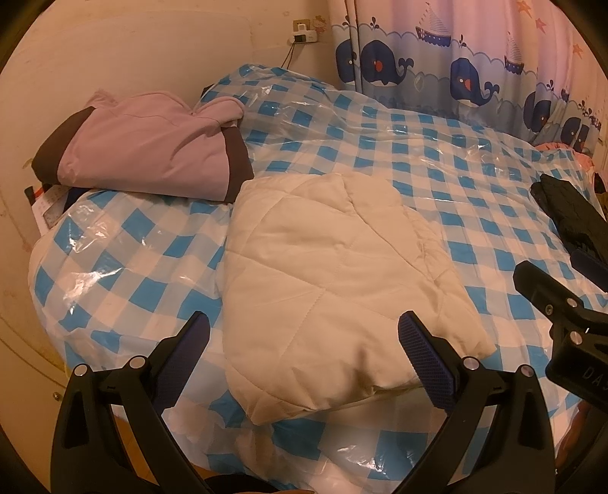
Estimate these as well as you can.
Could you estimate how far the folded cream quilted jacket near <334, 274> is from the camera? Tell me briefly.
18.9 centimetres from the camera.
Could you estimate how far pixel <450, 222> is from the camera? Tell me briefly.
42.4 centimetres from the camera.
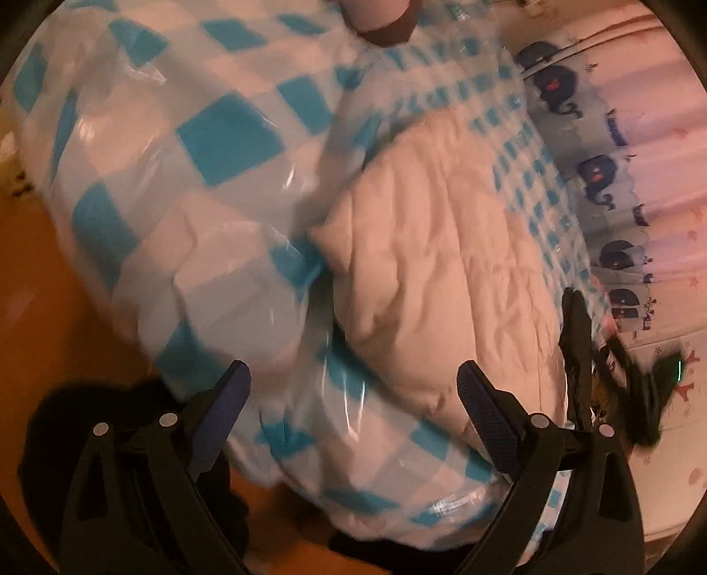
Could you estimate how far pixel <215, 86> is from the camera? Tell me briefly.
13.0 centimetres from the camera.
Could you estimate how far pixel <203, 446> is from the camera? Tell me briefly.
6.6 centimetres from the camera.
